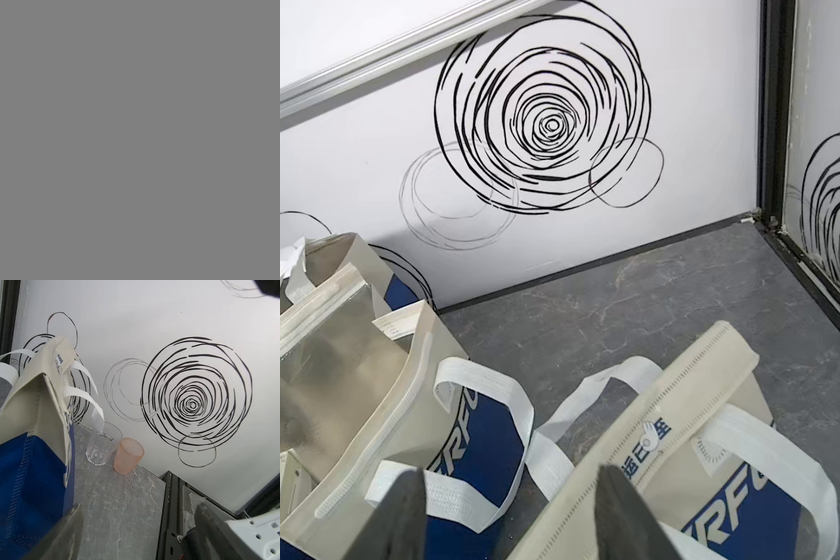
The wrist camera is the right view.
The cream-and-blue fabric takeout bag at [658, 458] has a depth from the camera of 27.4 centimetres.
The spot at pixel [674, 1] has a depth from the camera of 55.1 centimetres.
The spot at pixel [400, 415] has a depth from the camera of 32.5 centimetres.
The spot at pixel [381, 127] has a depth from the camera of 59.5 centimetres.
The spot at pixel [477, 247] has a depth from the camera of 75.4 centimetres.
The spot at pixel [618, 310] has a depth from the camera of 67.5 centimetres.
